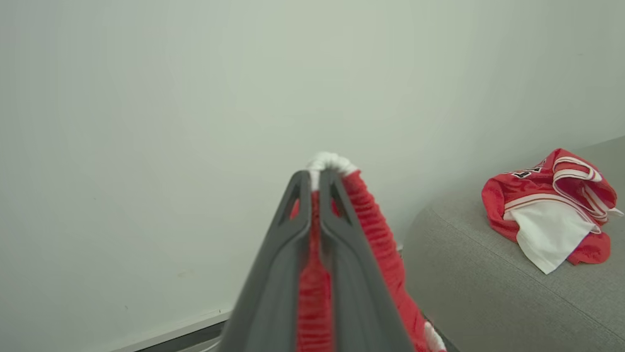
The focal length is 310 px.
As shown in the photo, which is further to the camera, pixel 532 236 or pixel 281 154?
pixel 281 154

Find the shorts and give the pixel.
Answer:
[369, 242]

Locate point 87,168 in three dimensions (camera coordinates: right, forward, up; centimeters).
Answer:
(-34.0, 44.4, 1.1)

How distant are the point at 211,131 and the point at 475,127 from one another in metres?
0.67

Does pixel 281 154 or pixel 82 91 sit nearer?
pixel 82 91

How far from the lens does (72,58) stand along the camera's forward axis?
0.38 m

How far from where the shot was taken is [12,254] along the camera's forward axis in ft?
1.44

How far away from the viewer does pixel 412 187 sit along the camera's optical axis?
799 millimetres

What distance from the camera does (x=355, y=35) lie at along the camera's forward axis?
553mm

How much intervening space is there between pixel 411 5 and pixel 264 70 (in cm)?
31.6

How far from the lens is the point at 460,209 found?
58.0 centimetres

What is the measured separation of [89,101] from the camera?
41.0 centimetres

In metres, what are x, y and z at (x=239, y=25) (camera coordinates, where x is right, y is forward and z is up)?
(-0.113, 0.459, 0.232)

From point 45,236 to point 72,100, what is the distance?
8.68 inches

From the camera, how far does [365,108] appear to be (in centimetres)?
63.5

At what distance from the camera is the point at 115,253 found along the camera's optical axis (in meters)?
0.52

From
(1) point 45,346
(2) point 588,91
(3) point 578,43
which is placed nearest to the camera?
(1) point 45,346

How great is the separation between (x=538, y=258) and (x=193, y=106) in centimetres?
56.4
